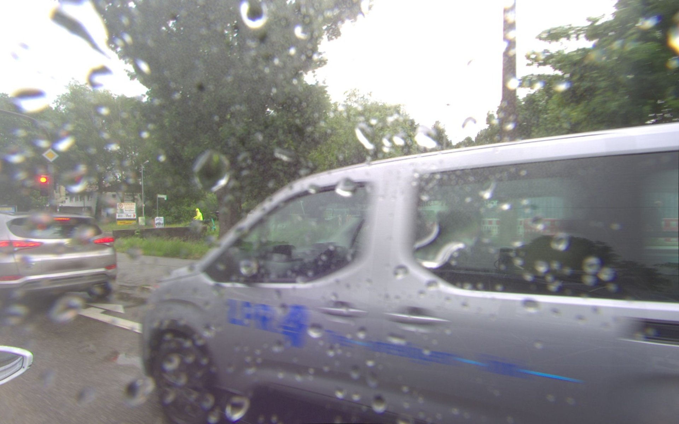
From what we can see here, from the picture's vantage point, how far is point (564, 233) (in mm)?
1249

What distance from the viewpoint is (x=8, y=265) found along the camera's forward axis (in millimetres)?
5184

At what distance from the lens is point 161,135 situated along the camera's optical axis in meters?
11.1

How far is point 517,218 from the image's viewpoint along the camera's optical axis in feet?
4.57

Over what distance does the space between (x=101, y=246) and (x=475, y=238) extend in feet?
22.3

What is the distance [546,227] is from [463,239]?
310mm

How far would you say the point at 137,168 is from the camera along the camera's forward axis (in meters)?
53.0

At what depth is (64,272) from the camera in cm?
567

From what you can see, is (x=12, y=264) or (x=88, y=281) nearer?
(x=12, y=264)

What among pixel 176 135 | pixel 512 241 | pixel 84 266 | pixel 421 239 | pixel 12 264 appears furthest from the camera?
pixel 176 135

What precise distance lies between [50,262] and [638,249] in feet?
23.6

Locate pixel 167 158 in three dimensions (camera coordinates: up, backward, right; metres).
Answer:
(1.96, -11.79, -5.86)

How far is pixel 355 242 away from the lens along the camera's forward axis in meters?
1.78

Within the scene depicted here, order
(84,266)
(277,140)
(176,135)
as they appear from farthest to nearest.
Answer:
(176,135) → (277,140) → (84,266)

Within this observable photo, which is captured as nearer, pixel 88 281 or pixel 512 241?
pixel 512 241

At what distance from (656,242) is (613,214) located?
0.19m

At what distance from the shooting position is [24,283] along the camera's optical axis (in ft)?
17.4

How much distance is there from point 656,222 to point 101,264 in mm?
7439

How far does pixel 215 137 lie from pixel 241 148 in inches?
38.5

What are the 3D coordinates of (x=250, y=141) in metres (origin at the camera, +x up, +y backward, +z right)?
(2.17, -10.22, -2.63)

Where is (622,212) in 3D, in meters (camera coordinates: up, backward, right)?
(0.02, -1.07, 0.87)

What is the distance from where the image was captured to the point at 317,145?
37.3 feet
